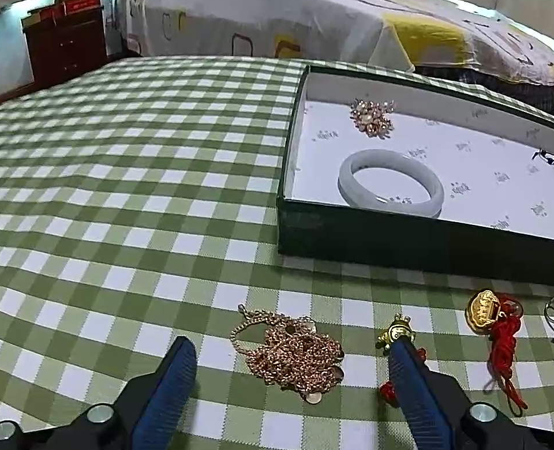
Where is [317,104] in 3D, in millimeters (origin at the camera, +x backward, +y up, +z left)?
(-317, 113, -37)

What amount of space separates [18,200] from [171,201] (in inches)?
4.82

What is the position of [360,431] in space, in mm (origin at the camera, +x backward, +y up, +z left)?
(-112, -76, -30)

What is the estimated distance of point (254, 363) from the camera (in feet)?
0.433

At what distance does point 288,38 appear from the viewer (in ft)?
2.080

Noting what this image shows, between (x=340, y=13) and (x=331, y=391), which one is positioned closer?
(x=331, y=391)

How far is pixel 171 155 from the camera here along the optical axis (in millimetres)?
244

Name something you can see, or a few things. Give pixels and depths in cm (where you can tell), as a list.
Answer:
- dark nightstand (66, 37): 147.7 cm
- small gold charm (399, 332)
- red-cord gold pendant (496, 323)
- white bangle (390, 176)
- bed (322, 14): 54.9 cm
- dark green tray (409, 242): 15.9 cm

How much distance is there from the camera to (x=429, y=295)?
6.33 inches

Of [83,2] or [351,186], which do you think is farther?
[83,2]

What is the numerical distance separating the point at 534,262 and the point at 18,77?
8.385ft

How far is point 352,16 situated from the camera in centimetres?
50.2

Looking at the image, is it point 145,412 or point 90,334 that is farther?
point 90,334

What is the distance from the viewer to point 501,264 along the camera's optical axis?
16.1cm

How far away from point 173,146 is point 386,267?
173 millimetres

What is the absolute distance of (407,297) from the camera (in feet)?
0.524

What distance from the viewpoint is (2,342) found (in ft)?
0.414

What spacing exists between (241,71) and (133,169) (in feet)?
0.680
